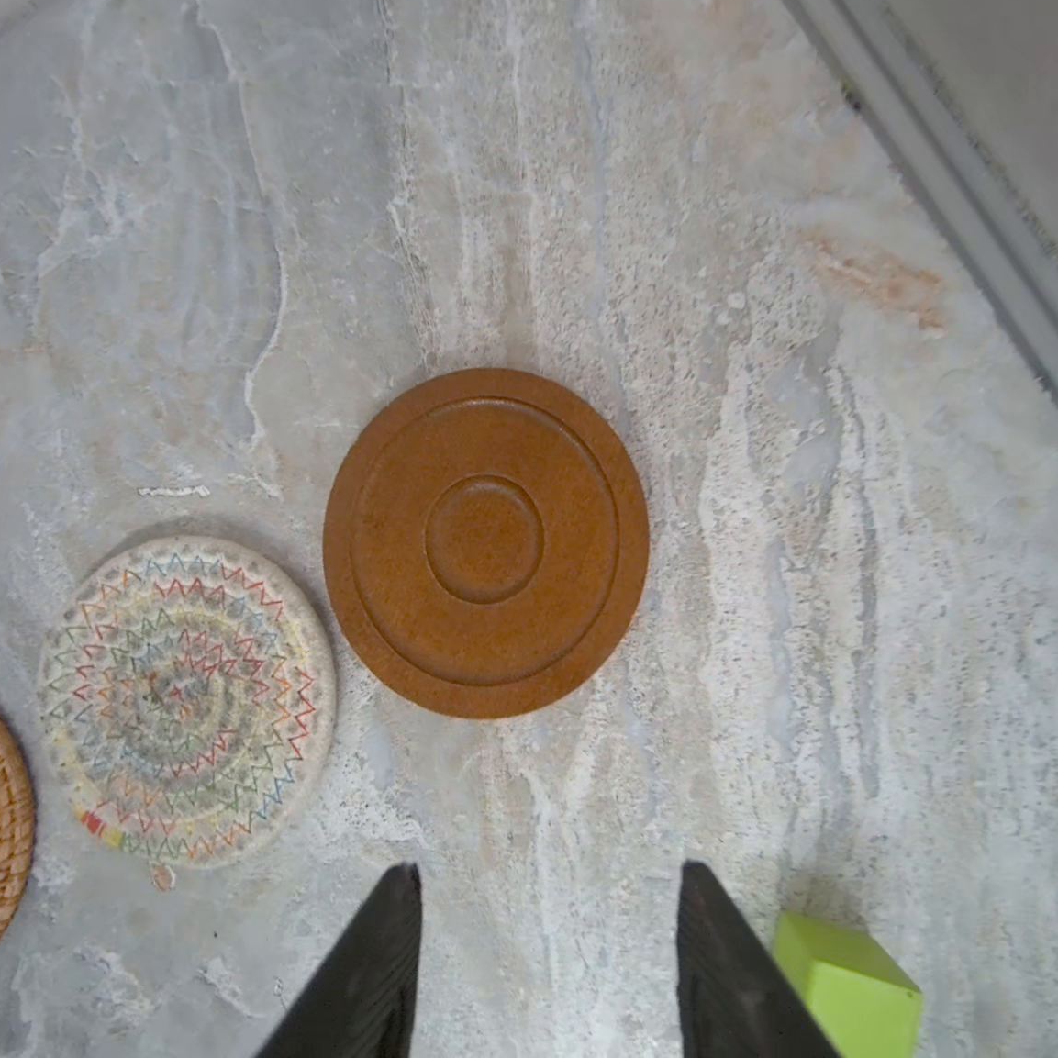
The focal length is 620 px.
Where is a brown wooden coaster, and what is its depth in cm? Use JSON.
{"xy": [484, 540], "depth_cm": 21.3}
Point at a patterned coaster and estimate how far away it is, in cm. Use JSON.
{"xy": [190, 662], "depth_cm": 21.5}
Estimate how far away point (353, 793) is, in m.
0.212
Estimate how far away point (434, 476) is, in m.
0.214
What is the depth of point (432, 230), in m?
0.228
